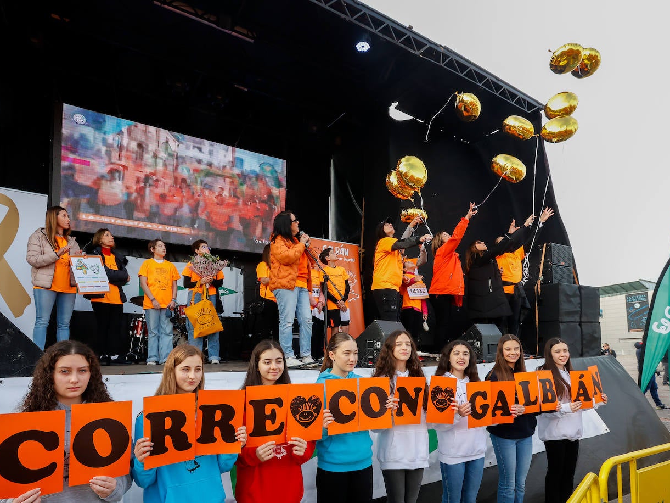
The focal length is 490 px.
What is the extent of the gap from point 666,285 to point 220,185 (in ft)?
19.1

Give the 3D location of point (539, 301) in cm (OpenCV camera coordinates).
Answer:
(286, 70, 687)

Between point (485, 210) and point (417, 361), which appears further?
point (485, 210)

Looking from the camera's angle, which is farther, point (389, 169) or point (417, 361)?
point (389, 169)

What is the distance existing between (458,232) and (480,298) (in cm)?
91

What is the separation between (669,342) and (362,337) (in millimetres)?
3450

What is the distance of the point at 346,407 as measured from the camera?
252cm

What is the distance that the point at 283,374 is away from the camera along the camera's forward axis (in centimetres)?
249

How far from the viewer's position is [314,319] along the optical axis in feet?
21.0

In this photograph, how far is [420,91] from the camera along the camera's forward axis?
7.64 m

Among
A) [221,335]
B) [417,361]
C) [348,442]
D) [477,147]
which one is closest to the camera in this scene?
[348,442]

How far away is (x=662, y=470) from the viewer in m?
2.33

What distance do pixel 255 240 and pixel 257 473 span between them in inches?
215

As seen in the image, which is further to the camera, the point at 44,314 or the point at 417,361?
the point at 44,314

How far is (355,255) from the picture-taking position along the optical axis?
313 inches

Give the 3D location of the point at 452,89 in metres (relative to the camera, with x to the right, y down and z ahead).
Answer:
(1.83, -2.52, 7.62)

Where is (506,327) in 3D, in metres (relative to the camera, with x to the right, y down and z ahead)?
(2.20, 0.97, 6.29)

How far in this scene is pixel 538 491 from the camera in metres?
4.45

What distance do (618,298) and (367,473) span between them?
98.1ft

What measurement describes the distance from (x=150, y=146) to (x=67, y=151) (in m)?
1.07

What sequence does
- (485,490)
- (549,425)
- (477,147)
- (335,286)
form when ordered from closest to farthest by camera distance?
(549,425) → (485,490) → (335,286) → (477,147)

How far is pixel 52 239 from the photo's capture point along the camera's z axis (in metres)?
4.31

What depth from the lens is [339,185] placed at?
8.97 m
